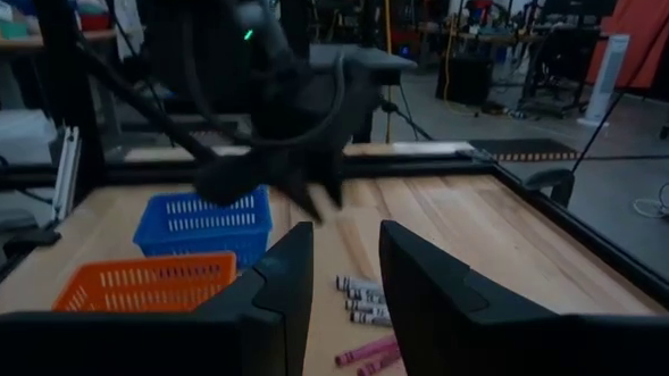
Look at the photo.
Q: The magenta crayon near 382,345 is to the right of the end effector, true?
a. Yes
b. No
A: a. Yes
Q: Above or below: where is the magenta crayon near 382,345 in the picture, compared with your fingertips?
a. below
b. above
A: a. below
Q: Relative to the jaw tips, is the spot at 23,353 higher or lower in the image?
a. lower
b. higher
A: a. lower
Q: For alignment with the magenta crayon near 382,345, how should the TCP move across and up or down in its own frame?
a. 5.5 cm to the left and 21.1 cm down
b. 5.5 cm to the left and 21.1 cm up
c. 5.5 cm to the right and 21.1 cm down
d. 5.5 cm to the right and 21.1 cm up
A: c. 5.5 cm to the right and 21.1 cm down
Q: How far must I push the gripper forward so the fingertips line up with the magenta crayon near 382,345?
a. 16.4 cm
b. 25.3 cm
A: a. 16.4 cm
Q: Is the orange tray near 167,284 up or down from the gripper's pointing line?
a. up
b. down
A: b. down
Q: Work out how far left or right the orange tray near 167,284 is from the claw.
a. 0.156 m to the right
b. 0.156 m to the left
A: b. 0.156 m to the left
